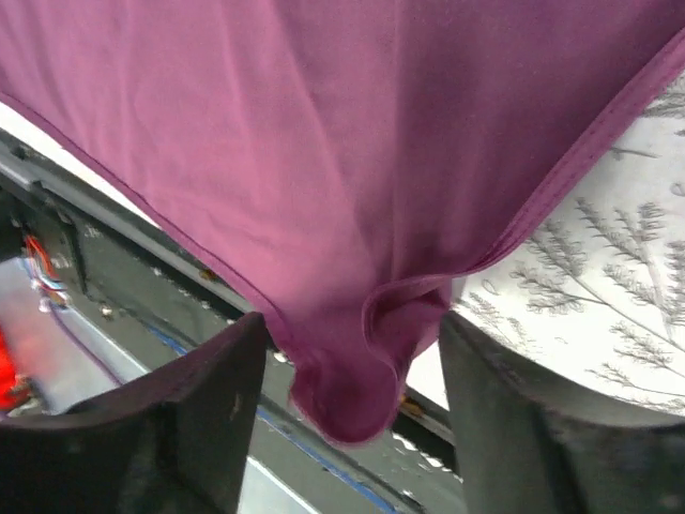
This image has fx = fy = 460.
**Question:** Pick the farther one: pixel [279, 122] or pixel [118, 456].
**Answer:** pixel [279, 122]

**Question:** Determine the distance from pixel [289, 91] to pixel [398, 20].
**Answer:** 5.4 cm

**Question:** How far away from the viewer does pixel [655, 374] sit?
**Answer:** 13.8 cm

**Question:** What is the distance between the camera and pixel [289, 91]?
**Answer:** 18.1 cm

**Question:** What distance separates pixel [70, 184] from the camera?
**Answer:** 34.8 cm

